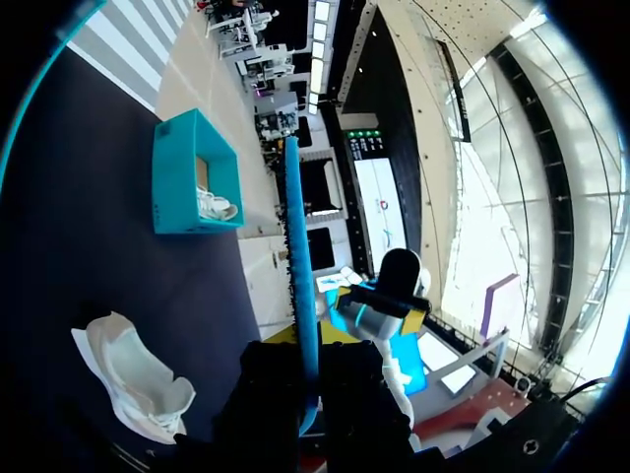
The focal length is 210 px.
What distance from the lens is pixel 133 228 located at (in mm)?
316

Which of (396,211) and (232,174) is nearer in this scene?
(232,174)

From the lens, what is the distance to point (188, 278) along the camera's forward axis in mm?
517

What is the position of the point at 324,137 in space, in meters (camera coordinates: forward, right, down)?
(7.525, 0.460, -4.125)

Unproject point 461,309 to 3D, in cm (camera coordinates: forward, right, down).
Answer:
(435.8, 400.3, 183.7)

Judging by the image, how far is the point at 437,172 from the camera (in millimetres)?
5218

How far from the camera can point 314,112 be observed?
7439 millimetres

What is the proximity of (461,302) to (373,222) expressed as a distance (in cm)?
409.3

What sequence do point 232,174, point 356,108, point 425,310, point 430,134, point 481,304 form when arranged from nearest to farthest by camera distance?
1. point 425,310
2. point 232,174
3. point 481,304
4. point 430,134
5. point 356,108

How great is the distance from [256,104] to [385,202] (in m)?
5.875

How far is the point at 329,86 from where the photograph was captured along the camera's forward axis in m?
6.602

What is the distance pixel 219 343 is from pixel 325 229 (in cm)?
735.2

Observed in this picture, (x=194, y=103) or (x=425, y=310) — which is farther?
(x=194, y=103)

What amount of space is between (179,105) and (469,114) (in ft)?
20.780

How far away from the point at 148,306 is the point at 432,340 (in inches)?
167.93

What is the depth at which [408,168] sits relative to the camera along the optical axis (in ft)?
20.315

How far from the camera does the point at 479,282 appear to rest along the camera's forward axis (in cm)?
382.4

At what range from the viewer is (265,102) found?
19.991 ft

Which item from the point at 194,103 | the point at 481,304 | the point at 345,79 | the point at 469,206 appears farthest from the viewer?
the point at 345,79

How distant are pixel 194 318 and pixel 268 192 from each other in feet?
22.300

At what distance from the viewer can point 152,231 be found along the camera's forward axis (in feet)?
1.255

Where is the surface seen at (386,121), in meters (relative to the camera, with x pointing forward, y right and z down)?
(6.459, 2.728, -4.445)
